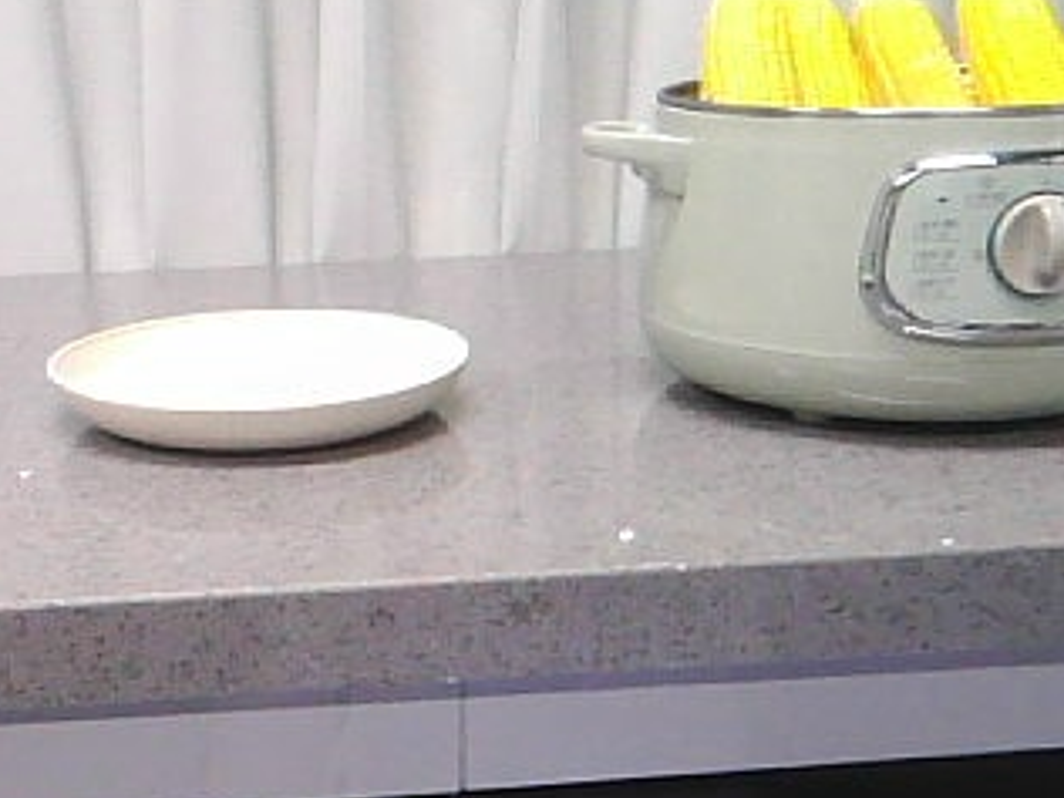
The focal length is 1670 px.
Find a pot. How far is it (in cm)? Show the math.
Pixel: (850, 264)
Edges: (925, 112), (937, 418)
Size in the image = sqrt((937 - 925)**2 + (418 - 112)**2) = 306 px
Physical size ~ 12.3 cm
Distance = focal length * physical size / size in the image = 1670 * 12.3 / 306 = 67.1 cm
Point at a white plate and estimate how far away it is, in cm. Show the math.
Pixel: (274, 375)
Edges: (52, 380), (452, 380)
Size in the image = 452 - 52 = 400 px
Physical size ~ 18.9 cm
Distance = focal length * physical size / size in the image = 1670 * 18.9 / 400 = 78.9 cm
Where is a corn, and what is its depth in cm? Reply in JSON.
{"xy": [1021, 62], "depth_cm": 78.9}
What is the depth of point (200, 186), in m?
1.162
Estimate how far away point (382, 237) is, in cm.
117.9
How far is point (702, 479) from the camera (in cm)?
67.6
